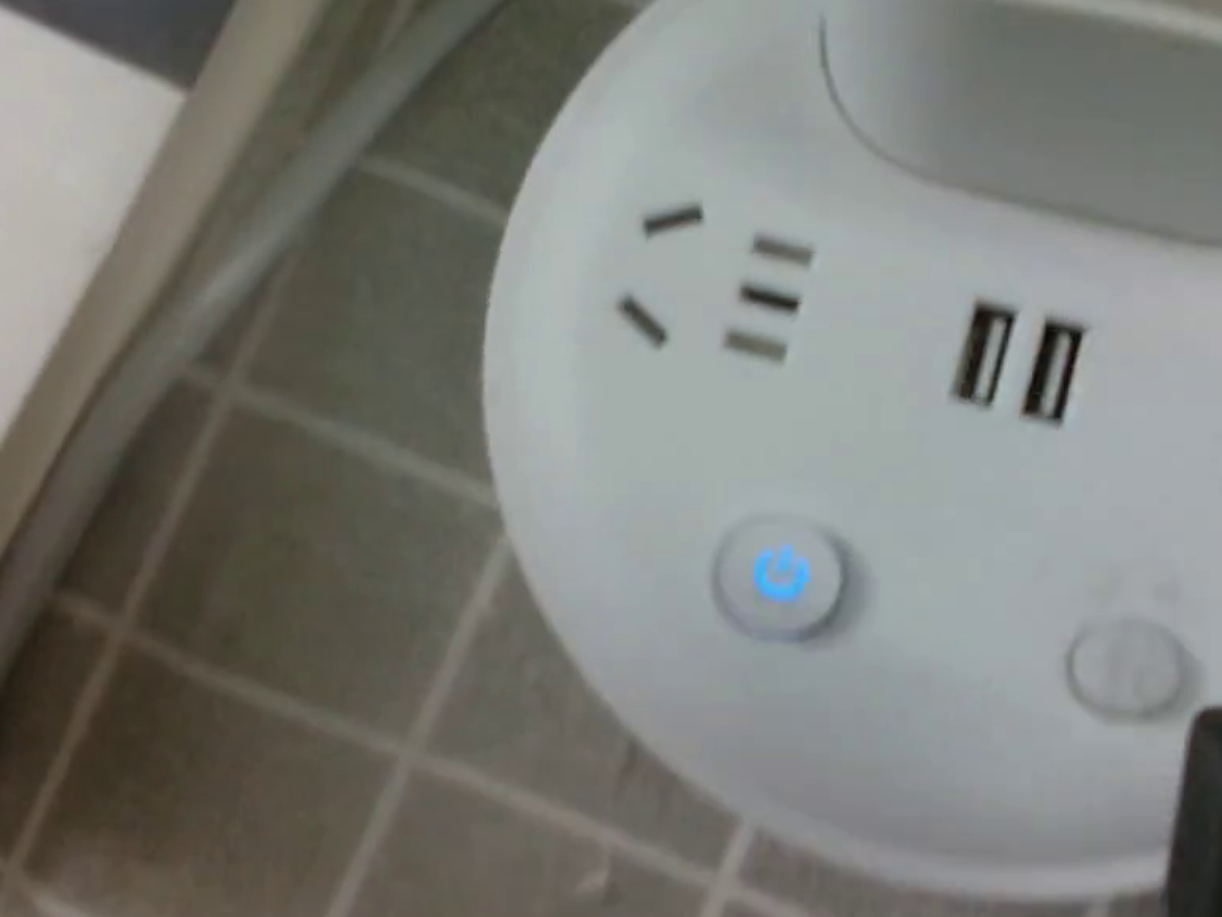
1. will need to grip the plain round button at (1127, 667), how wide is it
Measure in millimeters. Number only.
14
